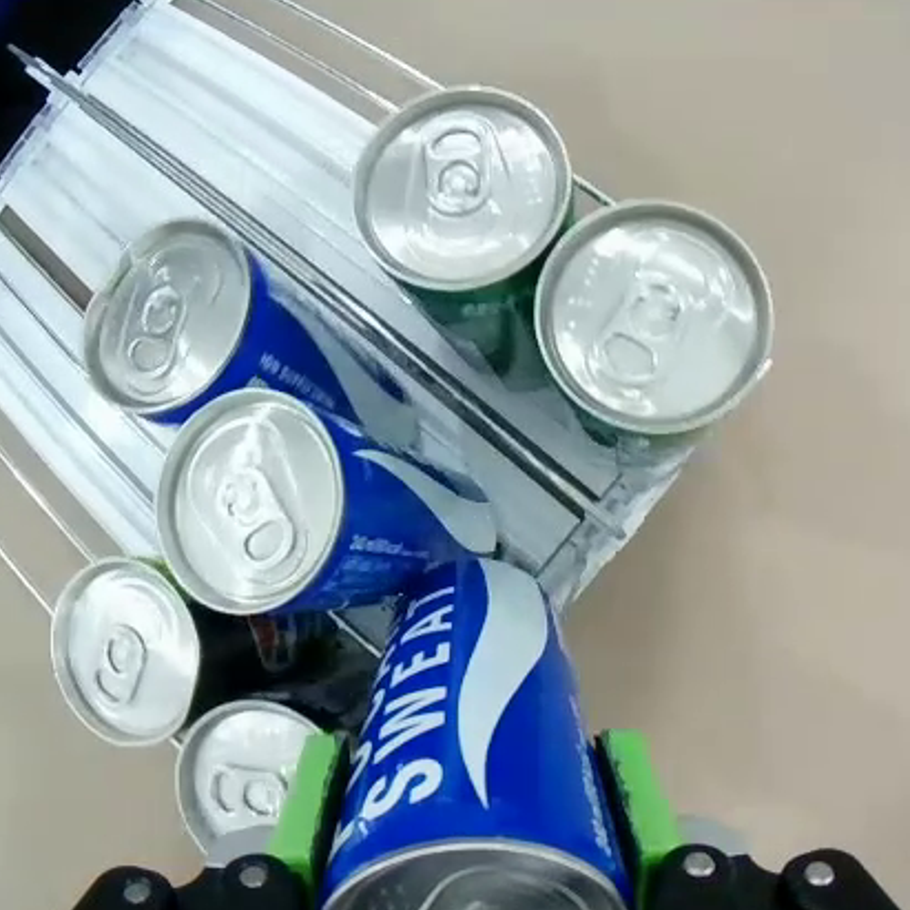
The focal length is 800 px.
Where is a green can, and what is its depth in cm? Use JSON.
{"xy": [466, 173], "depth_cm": 17.4}
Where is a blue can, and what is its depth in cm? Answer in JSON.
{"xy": [477, 891], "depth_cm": 10.0}
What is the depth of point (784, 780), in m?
0.294
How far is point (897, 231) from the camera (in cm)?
28.7
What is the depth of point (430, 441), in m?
0.313
